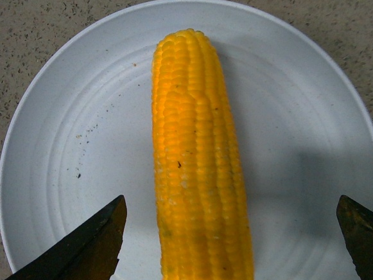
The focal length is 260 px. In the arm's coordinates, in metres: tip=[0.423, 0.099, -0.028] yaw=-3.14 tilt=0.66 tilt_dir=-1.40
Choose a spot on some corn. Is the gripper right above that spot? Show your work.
Corn: pixel (196, 167)
Where the gripper would land: (227, 197)
Offset right in the picture ~ -0.015 m
Offset up in the picture ~ 0.014 m
Picture right, in the arm's axes = (cos(yaw), sin(yaw)) = (cos(-3.14), sin(-3.14)) = (-1.000, -0.002)
Picture up, in the arm's axes = (-sin(yaw), cos(yaw)) = (0.002, -1.000)
Move = offset right * picture right + offset up * picture up = -0.015 * (-1.000, -0.002) + 0.014 * (0.002, -1.000) = (0.015, -0.014) m
Goal = tip + move = (0.423, 0.099) + (0.015, -0.014) = (0.438, 0.085) m
Distance to move = sqrt(0.015**2 + (-0.014)**2) = 0.021 m
Lined up (within 0.02 m)? 0.021 >= 0.02, so no
